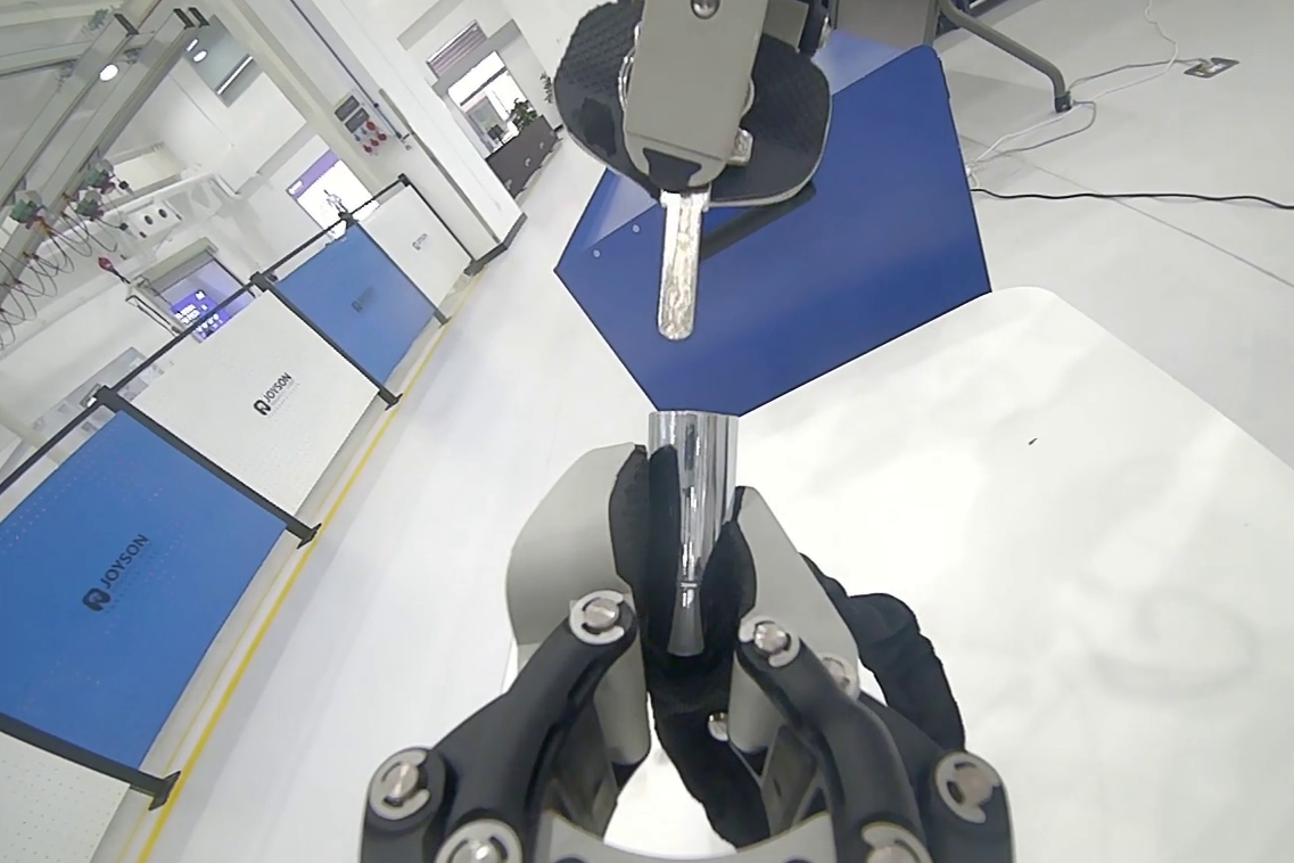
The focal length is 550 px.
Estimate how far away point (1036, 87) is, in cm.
212.8
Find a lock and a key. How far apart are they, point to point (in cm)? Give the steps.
Lock: at (697, 448), depth ≈ 10.9 cm
Key: at (678, 273), depth ≈ 11.3 cm
Difference across the image ≈ 3.7 cm
Depth difference = 11.3 − 10.9 = 0.4 cm
Total distance = √(difference across the image² + depth difference²) = √(3.7² + 0.4²) = 3.7 cm
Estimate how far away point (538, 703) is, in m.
0.075
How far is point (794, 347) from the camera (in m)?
0.617
